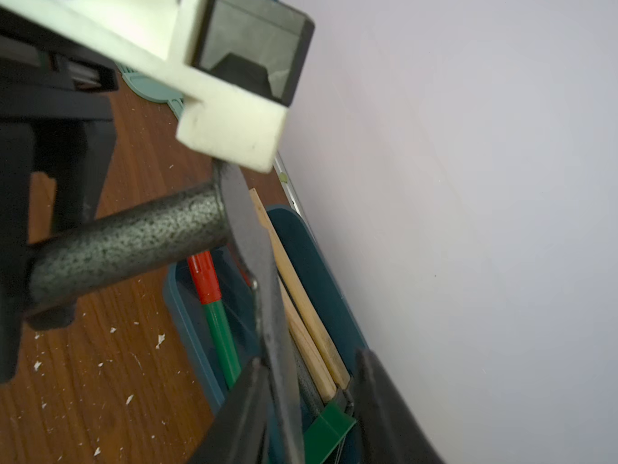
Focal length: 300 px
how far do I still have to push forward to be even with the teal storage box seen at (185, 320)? 19.1 centimeters from the fingertips.
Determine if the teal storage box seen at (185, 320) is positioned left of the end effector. Yes.
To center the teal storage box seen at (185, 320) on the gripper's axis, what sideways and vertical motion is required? Move 14.1 centimeters left and 18.4 centimeters down.
